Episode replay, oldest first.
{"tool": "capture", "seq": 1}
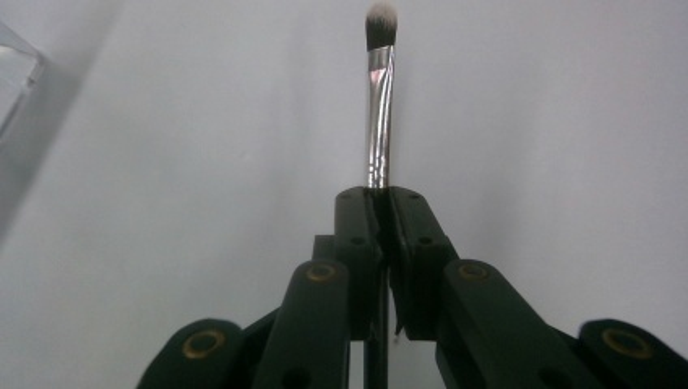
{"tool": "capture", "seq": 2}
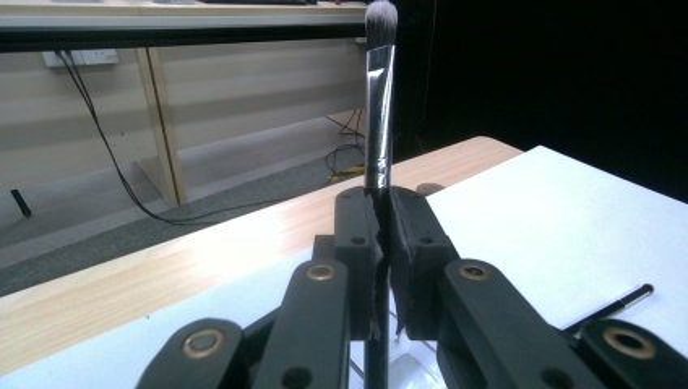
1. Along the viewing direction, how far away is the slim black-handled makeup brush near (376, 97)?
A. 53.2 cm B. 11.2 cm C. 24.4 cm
B
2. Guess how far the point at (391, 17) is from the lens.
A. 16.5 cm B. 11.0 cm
B
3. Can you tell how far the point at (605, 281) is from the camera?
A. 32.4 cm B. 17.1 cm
A
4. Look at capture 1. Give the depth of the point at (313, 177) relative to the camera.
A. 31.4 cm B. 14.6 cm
B
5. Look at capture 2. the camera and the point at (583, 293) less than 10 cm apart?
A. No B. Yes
A
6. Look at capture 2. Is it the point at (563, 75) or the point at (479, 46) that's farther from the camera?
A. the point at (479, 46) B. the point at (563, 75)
A
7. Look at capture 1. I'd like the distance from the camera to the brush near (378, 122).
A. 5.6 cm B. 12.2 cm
B
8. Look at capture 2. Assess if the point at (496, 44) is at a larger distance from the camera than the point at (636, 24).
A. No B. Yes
B
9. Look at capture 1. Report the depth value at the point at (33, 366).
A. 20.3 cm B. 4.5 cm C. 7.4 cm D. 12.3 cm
D
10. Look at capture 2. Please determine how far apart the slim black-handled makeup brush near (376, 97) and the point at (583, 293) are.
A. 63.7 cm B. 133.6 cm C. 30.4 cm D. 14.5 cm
C
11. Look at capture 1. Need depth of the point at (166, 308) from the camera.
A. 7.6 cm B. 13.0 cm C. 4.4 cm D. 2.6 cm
B
